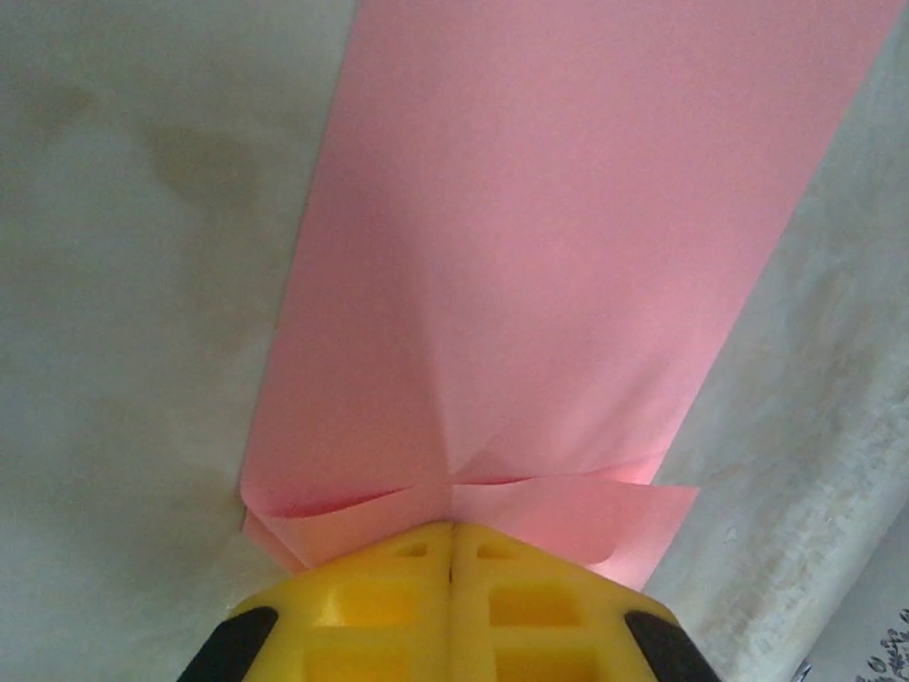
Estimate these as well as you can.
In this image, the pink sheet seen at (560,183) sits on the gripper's right.
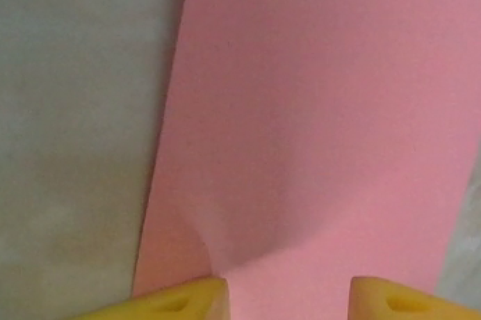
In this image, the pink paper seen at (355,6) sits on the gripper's right.
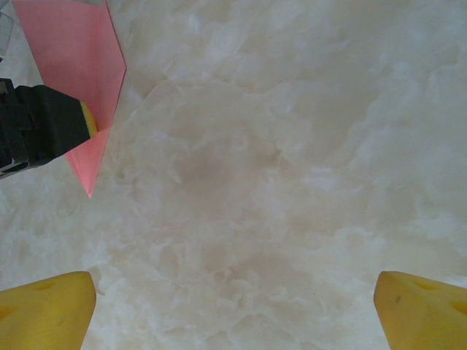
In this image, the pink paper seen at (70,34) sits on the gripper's left.
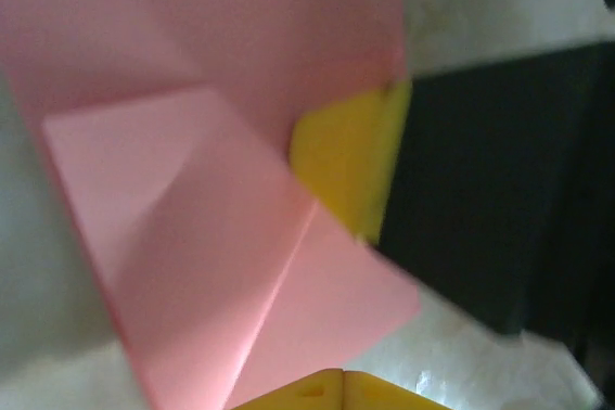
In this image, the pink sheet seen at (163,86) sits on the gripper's left.
